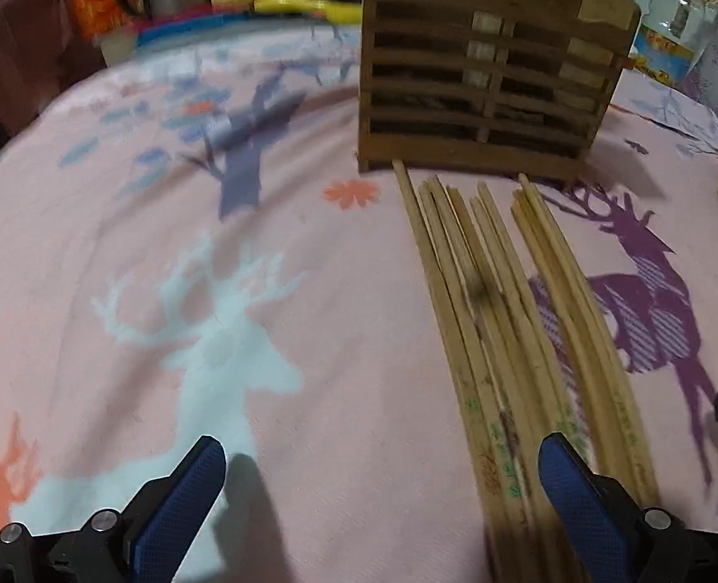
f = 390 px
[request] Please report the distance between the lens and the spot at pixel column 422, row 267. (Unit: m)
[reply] 0.170 m
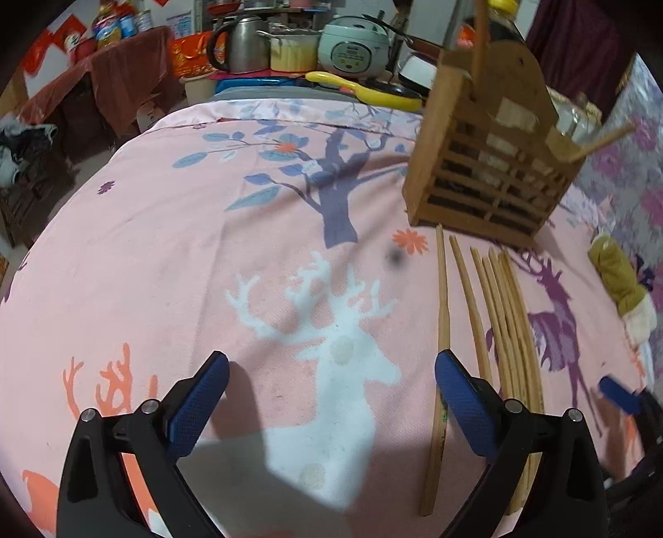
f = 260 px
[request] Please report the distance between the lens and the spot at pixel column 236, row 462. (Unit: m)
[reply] 0.093 m
